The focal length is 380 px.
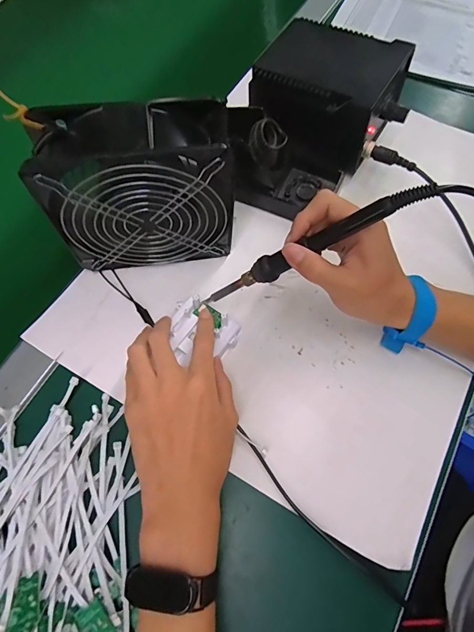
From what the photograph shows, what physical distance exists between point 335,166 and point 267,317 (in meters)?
0.21

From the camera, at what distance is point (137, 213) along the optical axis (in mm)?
309

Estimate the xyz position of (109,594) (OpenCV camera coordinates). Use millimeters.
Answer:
(-94, 206, 277)

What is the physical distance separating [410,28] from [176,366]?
0.59m

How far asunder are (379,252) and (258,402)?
164 mm

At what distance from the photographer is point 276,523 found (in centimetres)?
30.7

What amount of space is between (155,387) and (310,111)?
32.2 cm

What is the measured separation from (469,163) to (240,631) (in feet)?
1.83

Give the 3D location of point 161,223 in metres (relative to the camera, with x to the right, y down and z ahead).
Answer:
(-0.066, -0.080, 0.324)

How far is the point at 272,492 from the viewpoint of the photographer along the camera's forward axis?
313 millimetres

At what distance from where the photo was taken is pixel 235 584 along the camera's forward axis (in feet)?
0.95

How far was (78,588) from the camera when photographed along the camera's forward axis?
0.27 m

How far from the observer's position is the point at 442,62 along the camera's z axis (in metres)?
0.51

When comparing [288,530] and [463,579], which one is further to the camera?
[463,579]

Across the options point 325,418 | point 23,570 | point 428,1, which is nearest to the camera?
point 23,570

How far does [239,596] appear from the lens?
0.944 ft

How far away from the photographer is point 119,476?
0.31 meters

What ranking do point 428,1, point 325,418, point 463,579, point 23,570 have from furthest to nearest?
1. point 428,1
2. point 463,579
3. point 325,418
4. point 23,570

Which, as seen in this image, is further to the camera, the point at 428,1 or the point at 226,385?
the point at 428,1

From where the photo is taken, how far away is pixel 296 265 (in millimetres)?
284

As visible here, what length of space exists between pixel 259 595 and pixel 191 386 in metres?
0.17

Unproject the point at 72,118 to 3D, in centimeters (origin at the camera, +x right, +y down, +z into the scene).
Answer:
(-12.1, -14.6, 27.7)

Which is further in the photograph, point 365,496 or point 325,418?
point 325,418
